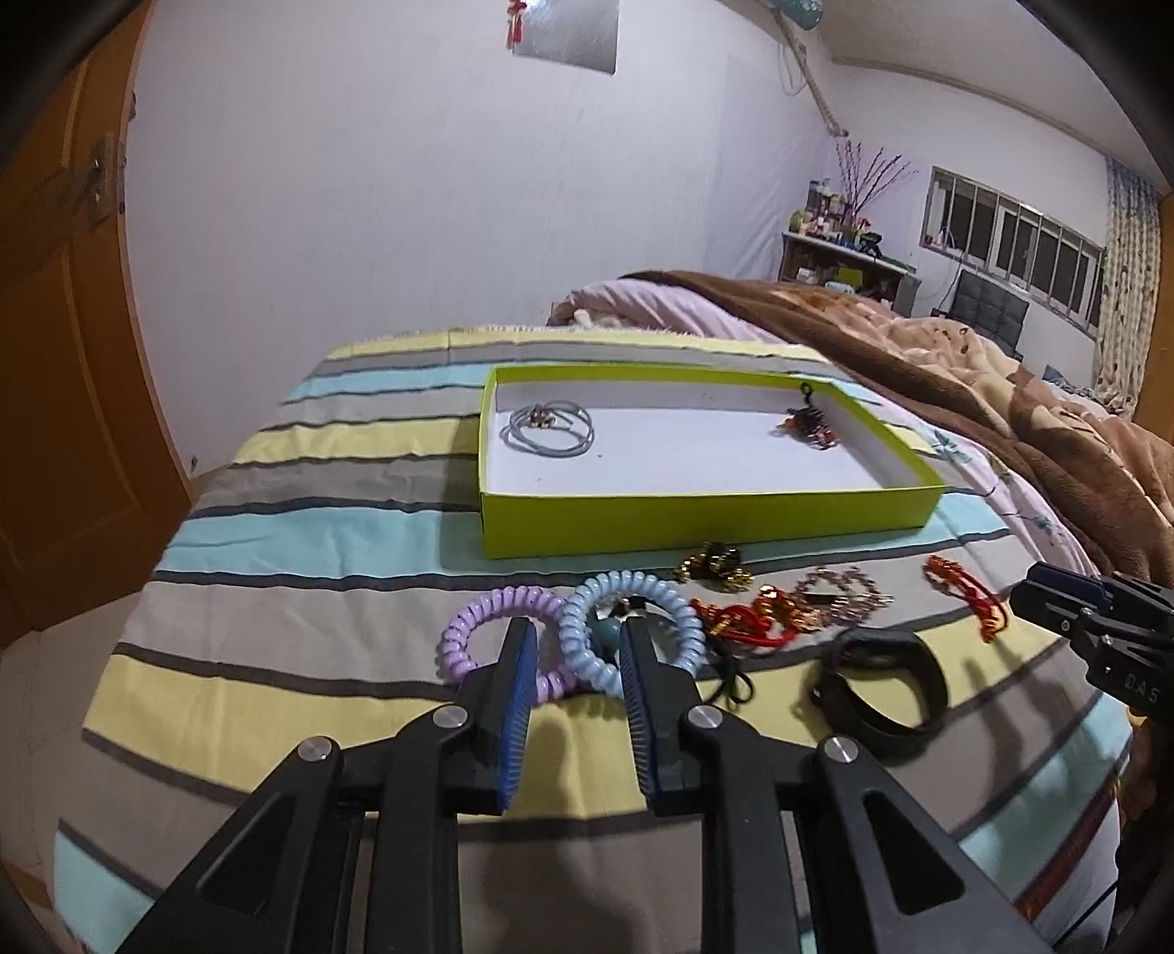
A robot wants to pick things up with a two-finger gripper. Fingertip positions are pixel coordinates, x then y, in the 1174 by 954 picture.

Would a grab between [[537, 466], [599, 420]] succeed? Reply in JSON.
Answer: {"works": true}

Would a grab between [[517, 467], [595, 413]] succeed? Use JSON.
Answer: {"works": true}

